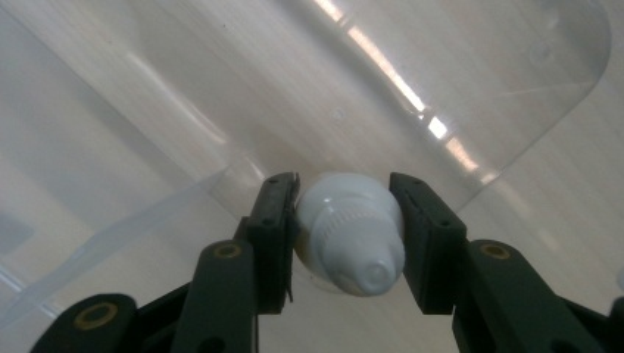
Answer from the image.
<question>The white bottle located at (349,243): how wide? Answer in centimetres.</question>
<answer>about 2.6 centimetres</answer>
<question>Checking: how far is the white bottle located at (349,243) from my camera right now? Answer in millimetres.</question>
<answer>about 71 millimetres</answer>
